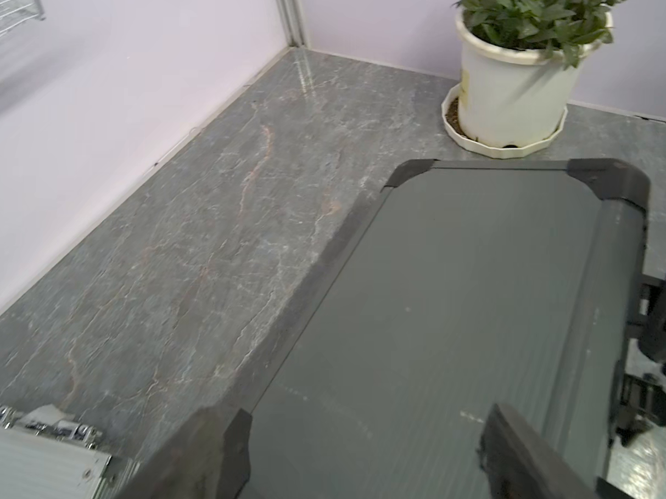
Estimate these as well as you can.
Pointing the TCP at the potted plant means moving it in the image up.
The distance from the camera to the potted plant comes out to 37 centimetres.
